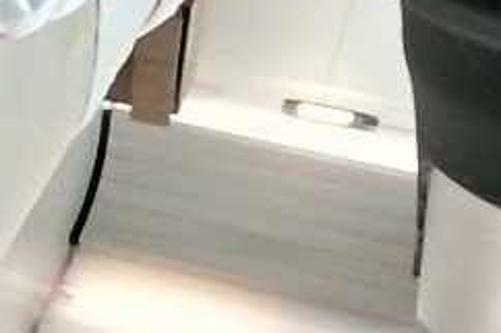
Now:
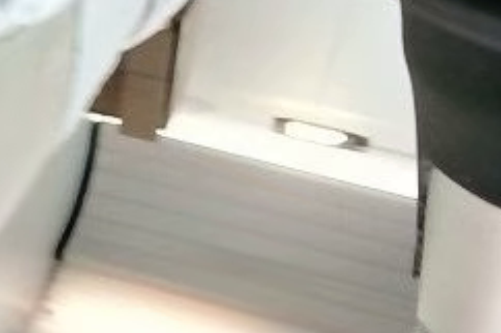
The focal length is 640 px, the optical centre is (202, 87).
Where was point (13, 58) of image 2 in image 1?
[41, 52]
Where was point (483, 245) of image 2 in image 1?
on the gripper
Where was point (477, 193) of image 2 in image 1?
on the gripper
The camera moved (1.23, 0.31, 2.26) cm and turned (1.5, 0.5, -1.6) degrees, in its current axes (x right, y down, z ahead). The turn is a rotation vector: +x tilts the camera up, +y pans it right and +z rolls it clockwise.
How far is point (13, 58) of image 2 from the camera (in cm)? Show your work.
Match in image 1: (41, 52)
Lens distortion: small
Without the rotation = (41, 52) rotated by (-1.5, -0.5, 1.6) degrees = (36, 64)
Shift in x = 36 - 13 = 23 px
Pixels from centre = 36 - 202 = -166 px
Depth = (focal length · move right - pixels from centre · move ahead) / shift = (640 · 1.23 - (-166) · 2.26) / 23 = (787.2 - (-375.16)) / 23 = 1162.36 / 23 = 50.5 cm
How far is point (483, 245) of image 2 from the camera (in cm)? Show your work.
Match in image 1: it moves with the camera, so can't triangulate
Depth ≈ 6.4 cm
